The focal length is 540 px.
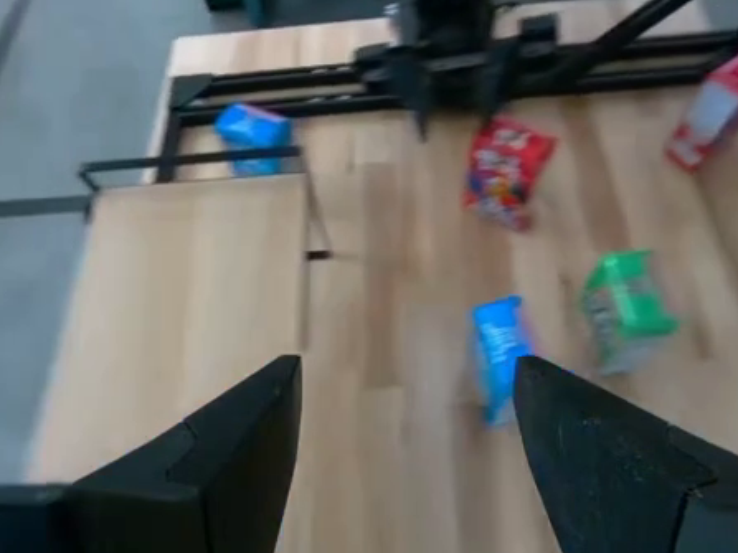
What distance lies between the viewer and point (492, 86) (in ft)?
1.501

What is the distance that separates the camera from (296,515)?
1.599 ft

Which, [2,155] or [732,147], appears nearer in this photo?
[732,147]

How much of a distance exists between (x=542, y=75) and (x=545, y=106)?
0.039 metres

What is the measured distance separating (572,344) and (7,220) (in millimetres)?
1928

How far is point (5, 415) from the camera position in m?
1.468

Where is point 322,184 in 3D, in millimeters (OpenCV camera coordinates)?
(-58, -115, 671)

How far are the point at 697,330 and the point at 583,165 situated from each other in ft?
0.760

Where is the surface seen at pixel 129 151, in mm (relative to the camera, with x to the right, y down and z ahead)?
(-855, -448, 1908)

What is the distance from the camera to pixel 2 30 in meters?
2.319

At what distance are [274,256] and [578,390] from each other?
0.382 metres

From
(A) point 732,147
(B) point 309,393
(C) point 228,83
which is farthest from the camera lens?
(C) point 228,83

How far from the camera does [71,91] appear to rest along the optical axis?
2087mm

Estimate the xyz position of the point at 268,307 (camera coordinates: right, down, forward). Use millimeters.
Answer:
(-80, 25, 427)

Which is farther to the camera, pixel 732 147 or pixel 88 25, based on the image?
pixel 88 25

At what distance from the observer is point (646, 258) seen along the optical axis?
44.2 centimetres

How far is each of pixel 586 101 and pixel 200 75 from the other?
1.718 feet

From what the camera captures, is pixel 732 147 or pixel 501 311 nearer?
pixel 501 311

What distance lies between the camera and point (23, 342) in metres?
1.574

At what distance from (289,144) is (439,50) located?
177 millimetres

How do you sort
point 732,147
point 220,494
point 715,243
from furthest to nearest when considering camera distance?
1. point 732,147
2. point 715,243
3. point 220,494

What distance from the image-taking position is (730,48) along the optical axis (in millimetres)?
687

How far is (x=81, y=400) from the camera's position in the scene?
40.1 cm
